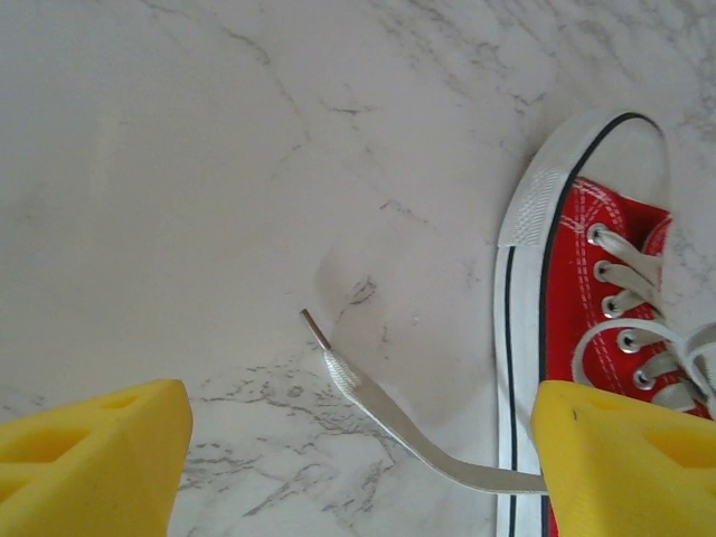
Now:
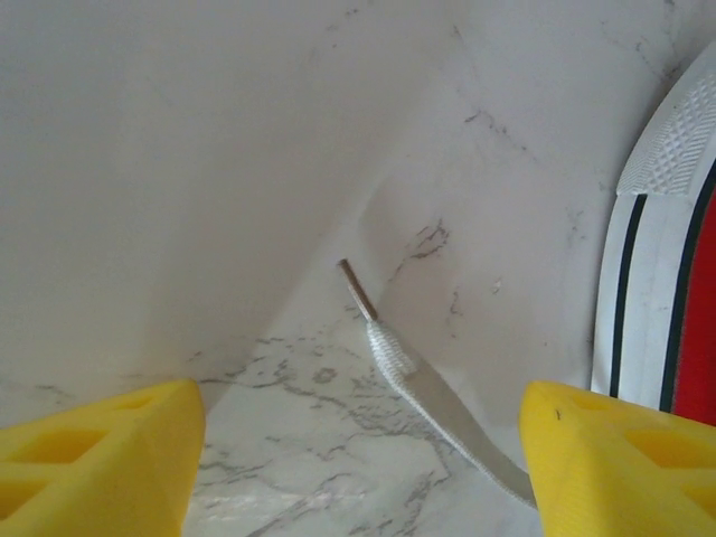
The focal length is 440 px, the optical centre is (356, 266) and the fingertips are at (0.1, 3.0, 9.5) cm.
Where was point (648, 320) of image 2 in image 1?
[525, 335]
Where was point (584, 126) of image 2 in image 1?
[468, 202]
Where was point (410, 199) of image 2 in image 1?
[346, 264]
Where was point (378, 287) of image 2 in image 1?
[329, 326]
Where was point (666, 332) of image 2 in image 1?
[536, 343]
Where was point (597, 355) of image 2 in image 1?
[499, 365]
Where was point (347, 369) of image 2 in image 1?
[311, 386]
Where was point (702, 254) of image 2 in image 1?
[552, 285]
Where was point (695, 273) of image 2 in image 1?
[549, 299]
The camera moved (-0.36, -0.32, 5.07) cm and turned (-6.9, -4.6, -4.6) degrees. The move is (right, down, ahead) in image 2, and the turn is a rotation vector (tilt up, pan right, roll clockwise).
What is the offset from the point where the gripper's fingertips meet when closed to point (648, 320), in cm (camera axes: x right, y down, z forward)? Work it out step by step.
Same point in image 1: (525, 335)
Lens distortion: small
Corrected for the turn = (525, 335) rotated by (6.9, 4.6, 4.6) degrees = (560, 298)
Parallax in x = 560 − 648 = -88 px
Pixels from centre = 560 − 356 = 204 px
Depth = (focal length × move right − pixels from centre × move ahead) ÷ parallax = (440 × (-0.36) − 204 × 5.07) ÷ (-88) = (-158.4 − 1034.28) ÷ (-88) = -1192.68 ÷ (-88) = 13.6 cm
Right of the camera = (x − centre x) × depth ÷ focal length = (648 − 356) × 13.6 ÷ 440 = 9.0 cm
Down from the camera = (y − centre y) × depth ÷ focal length = (320 − 266) × 13.6 ÷ 440 = 1.7 cm
Offset = (right, down, depth) − fingertips = (9.0, 1.7, 13.6) − (0.1, 3.0, 9.5) = (8.9, -1.3, 4.1) cm
Would closing now pinch that exact spot? no
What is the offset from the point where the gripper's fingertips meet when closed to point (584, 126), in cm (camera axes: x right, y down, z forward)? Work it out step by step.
Same point in image 1: (468, 202)
Lens distortion: small
Corrected for the turn = (468, 202) rotated by (6.9, 4.6, 4.6) degrees = (517, 156)
Parallax in x = 517 − 584 = -67 px
Pixels from centre = 517 − 356 = 161 px
Depth = (focal length × move right − pixels from centre × move ahead) ÷ parallax = (440 × (-0.36) − 161 × 5.07) ÷ (-67) = (-158.4 − 816.27) ÷ (-67) = -974.67 ÷ (-67) = 14.5 cm
Right of the camera = (x − centre x) × depth ÷ focal length = (584 − 356) × 14.5 ÷ 440 = 7.5 cm
Down from the camera = (y − centre y) × depth ÷ focal length = (126 − 266) × 14.5 ÷ 440 = -4.6 cm
Offset = (right, down, depth) − fingertips = (7.5, -4.6, 14.5) − (0.1, 3.0, 9.5) = (7.4, -7.6, 5.0) cm
Would closing now pinch that exact spot? no
